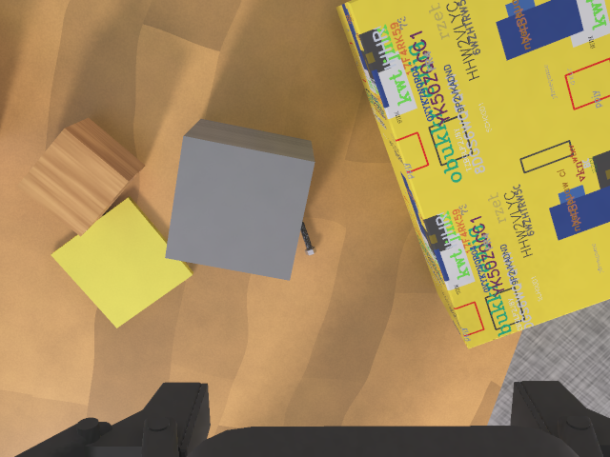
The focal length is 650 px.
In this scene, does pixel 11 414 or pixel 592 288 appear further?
pixel 11 414

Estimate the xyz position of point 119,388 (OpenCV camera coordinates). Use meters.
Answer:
(-0.095, 0.083, 0.333)

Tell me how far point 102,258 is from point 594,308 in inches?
9.63

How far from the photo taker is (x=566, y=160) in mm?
242

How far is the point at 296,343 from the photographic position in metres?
0.328

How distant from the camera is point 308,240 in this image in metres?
0.308

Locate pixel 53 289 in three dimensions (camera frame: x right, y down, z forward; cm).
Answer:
(-12.3, 3.0, 31.7)

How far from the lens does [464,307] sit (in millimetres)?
258

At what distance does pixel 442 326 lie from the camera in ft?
1.072

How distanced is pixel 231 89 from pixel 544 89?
13.3cm

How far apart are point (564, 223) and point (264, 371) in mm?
165

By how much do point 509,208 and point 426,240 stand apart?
3.7cm

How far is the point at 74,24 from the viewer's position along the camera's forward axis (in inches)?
11.04

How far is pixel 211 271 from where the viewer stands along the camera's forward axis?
315 millimetres

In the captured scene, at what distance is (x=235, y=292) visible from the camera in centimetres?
31.9
